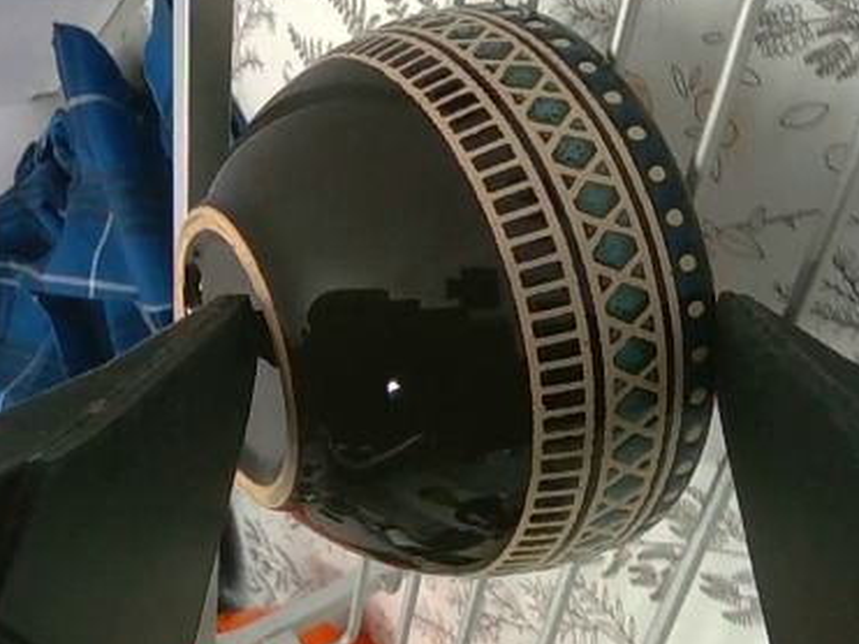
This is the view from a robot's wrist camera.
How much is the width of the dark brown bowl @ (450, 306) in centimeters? Best guess: 6.8 cm.
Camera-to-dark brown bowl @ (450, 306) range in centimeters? Depth: 12.8 cm.
